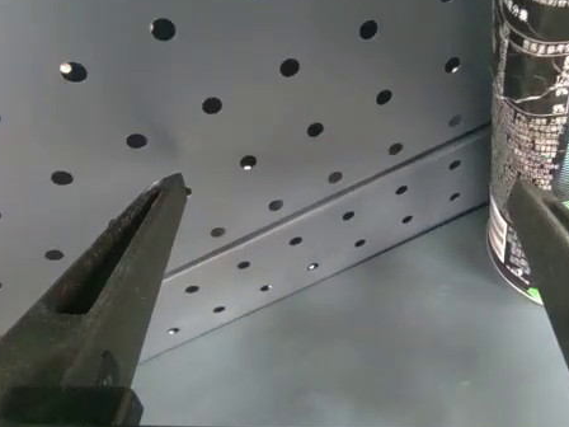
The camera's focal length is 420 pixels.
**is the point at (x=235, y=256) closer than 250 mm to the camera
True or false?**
True.

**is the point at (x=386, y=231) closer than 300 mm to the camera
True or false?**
True.

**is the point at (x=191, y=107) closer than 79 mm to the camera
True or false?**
False.

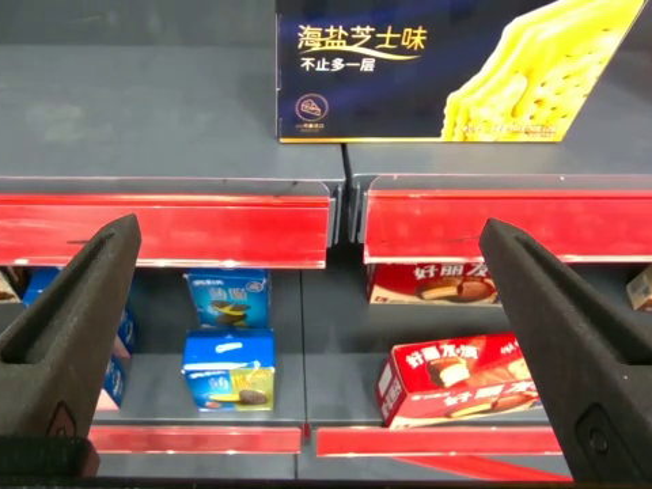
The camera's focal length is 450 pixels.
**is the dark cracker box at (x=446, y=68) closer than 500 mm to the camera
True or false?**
True.

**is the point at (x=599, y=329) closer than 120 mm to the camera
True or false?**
True.

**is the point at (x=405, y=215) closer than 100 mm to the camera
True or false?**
False.

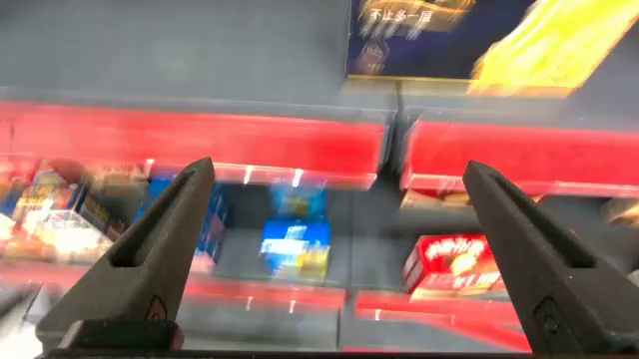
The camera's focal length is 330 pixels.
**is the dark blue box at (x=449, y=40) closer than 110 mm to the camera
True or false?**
False.

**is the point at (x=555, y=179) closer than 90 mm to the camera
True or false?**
False.

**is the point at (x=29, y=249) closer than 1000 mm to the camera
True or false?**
True.

